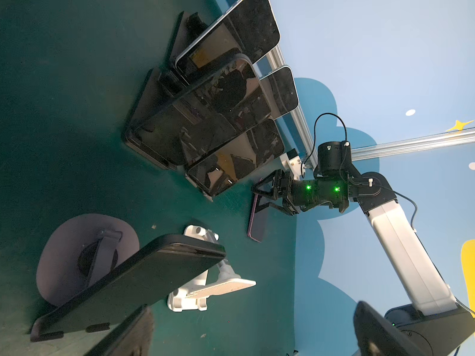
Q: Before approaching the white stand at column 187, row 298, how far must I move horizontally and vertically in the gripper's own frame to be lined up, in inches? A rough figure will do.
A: left by 4 inches, down by 6 inches
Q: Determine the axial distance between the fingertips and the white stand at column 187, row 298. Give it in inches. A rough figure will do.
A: 5 inches
